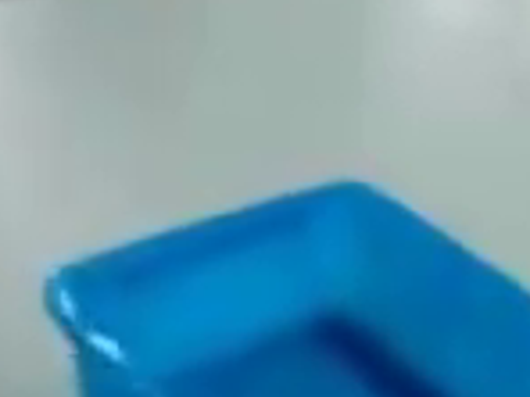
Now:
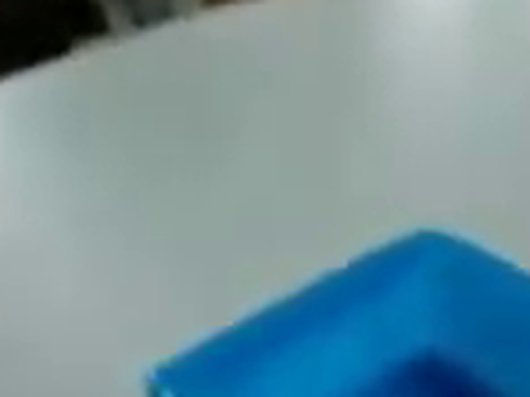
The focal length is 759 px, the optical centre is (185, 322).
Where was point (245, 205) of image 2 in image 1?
[191, 146]
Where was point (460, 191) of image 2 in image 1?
[406, 165]
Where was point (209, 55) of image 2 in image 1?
[193, 3]
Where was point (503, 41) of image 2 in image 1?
[482, 36]
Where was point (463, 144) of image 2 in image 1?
[420, 123]
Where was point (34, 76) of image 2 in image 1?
out of view
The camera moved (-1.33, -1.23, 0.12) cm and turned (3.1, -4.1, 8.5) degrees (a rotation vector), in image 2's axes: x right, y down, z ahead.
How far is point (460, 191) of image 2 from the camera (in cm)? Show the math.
Match in image 1: (406, 165)
Lens distortion: too large to triangulate
Estimated depth ≈ 39.0 cm
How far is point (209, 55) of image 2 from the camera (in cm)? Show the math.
Match in image 1: (193, 3)
Lens distortion: too large to triangulate
Estimated depth ≈ 66.7 cm
